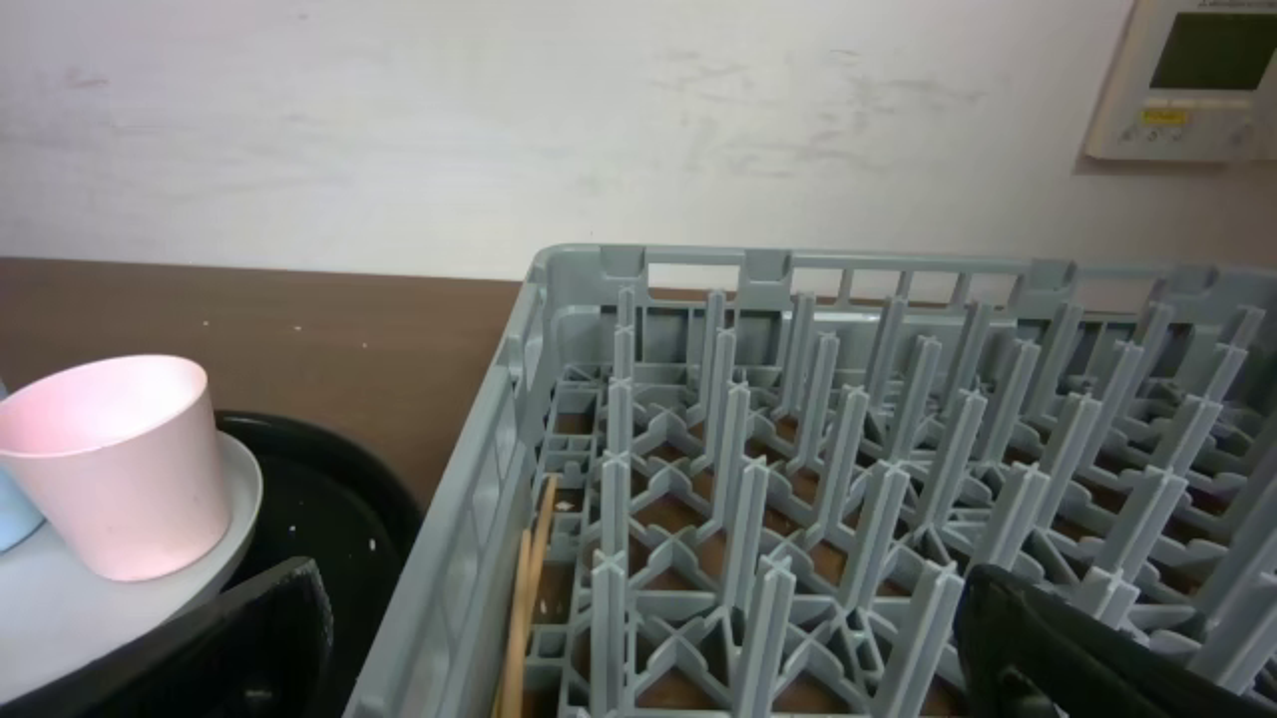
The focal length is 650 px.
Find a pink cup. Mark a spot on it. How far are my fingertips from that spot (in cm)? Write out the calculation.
Where the fingertips would meet: pixel (631, 594), depth ≈ 9.5 cm
Pink cup: pixel (140, 495), depth ≈ 26.8 cm
Forward = object depth - fingertip depth = 26.8 - 9.5 = 17.3 cm
Right of the fingertips ≈ -20.6 cm
Down from the fingertips ≈ 2.3 cm
Straight-line distance = sqrt(forward^2 + right^2 + down^2) = sqrt(17.3^2 + (-20.6)^2 + 2.3^2) = 27.0 cm
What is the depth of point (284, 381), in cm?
46.3
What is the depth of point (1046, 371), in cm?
43.0
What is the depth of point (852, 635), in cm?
27.5
